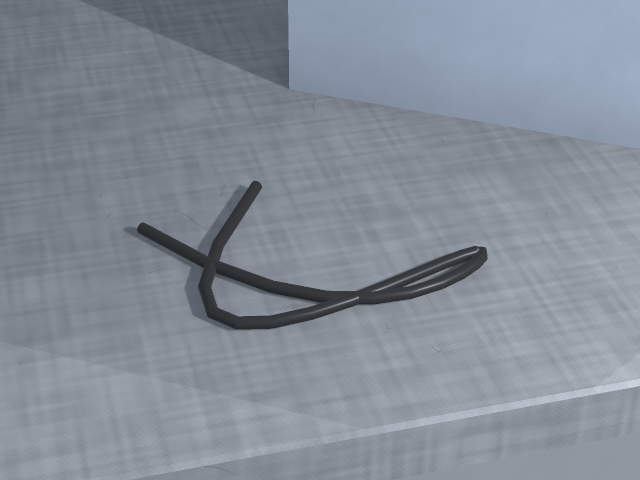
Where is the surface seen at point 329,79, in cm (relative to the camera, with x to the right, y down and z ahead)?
(0.5, -8.7, 72.4)

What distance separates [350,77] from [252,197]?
116 millimetres

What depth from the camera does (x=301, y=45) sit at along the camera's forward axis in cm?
71.8

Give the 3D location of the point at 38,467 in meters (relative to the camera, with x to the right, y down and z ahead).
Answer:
(-0.104, 0.084, 0.493)

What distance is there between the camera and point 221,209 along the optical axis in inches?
25.05

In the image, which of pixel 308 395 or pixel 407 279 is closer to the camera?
pixel 308 395

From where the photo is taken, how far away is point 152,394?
0.527 meters

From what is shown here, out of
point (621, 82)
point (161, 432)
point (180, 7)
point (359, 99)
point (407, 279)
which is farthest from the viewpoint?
point (180, 7)

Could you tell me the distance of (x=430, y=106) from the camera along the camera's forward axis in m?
0.712

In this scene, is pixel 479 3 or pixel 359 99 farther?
pixel 359 99

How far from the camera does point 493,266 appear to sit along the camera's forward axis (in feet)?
1.962

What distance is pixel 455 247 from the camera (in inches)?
24.03

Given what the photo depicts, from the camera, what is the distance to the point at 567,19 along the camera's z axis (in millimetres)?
658

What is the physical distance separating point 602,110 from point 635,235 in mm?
88

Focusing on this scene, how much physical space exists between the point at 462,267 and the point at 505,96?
5.54 inches

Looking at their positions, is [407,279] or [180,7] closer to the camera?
[407,279]

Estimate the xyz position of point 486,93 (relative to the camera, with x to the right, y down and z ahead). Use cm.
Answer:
(8.7, -7.6, 69.6)

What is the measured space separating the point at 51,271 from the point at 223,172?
110mm

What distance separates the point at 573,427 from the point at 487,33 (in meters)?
0.229

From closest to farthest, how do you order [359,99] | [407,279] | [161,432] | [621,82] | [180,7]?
[161,432], [407,279], [621,82], [359,99], [180,7]

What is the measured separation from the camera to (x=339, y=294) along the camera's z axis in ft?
1.876

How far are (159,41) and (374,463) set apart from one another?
35.4cm

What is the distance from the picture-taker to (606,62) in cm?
66.4
